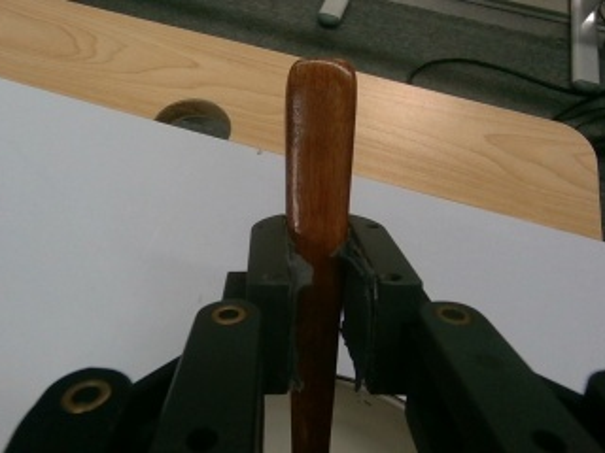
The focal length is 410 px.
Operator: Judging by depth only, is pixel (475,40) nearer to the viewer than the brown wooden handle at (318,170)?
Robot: nope
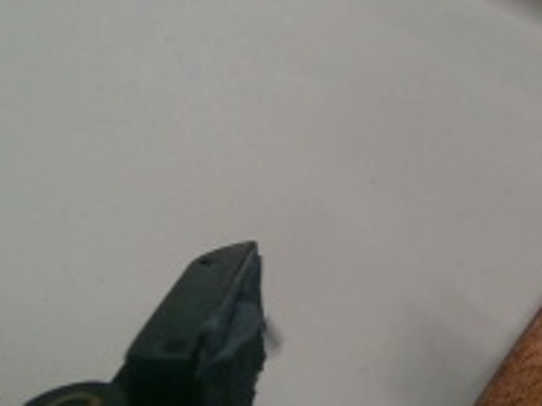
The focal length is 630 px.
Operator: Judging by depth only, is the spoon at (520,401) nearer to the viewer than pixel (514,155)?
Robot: yep
